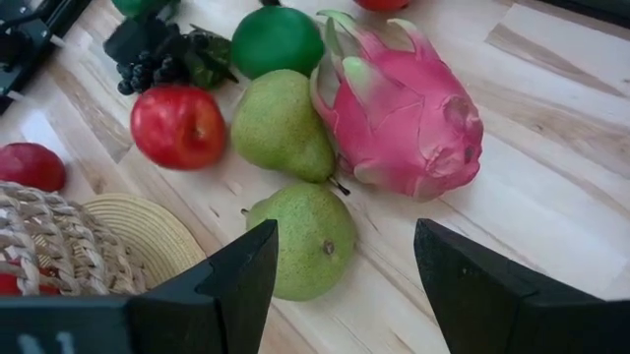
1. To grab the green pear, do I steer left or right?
left
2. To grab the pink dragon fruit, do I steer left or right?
right
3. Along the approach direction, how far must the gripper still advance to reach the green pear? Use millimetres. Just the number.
77
